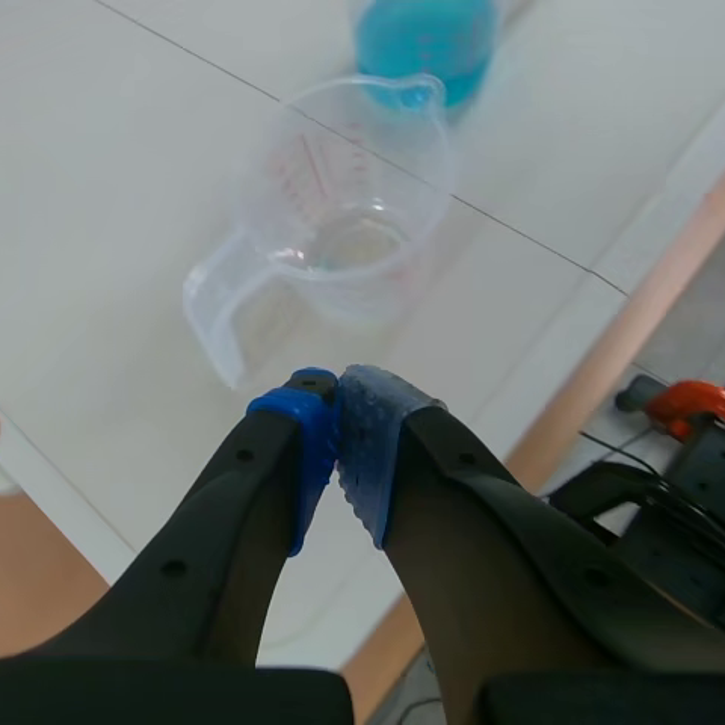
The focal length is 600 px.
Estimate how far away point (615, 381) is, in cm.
49.1
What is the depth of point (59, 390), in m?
0.344
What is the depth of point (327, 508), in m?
0.290
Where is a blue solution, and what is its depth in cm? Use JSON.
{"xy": [426, 46], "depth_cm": 29.0}
